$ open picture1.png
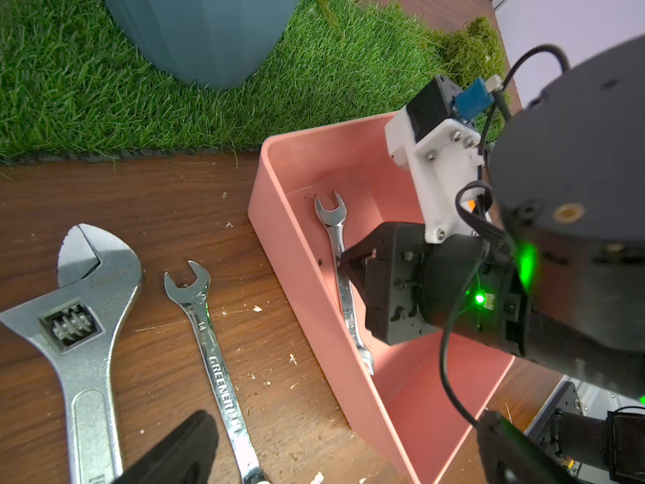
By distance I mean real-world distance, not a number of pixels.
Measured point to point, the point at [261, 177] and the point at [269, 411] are 16.6 centimetres apart.
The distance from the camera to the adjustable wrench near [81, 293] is 17.0 centimetres.
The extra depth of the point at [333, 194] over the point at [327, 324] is 10.4 centimetres.
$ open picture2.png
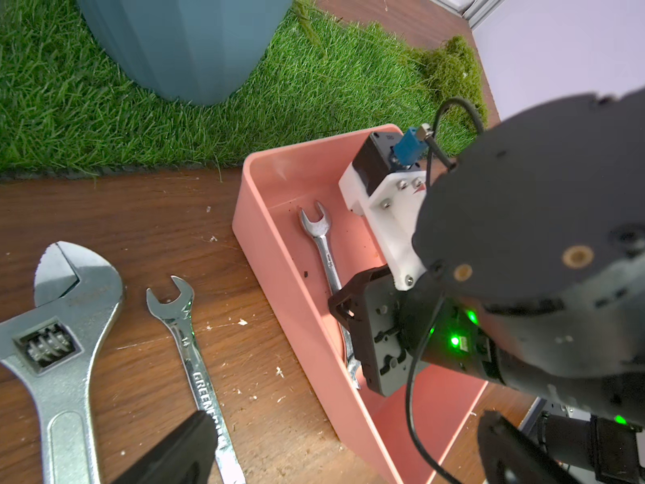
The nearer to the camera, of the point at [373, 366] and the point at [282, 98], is the point at [373, 366].
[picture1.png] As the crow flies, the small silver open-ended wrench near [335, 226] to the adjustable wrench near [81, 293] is 18.9 centimetres.
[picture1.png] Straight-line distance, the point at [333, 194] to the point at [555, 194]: 22.5 centimetres.
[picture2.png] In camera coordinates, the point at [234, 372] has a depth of 21.1 centimetres.
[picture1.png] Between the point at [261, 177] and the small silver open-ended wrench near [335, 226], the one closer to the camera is the point at [261, 177].
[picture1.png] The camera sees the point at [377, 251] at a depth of 16.7 centimetres.
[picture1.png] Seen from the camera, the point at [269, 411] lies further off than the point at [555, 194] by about 14.9 centimetres.
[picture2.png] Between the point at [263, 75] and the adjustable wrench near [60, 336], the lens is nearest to the adjustable wrench near [60, 336].
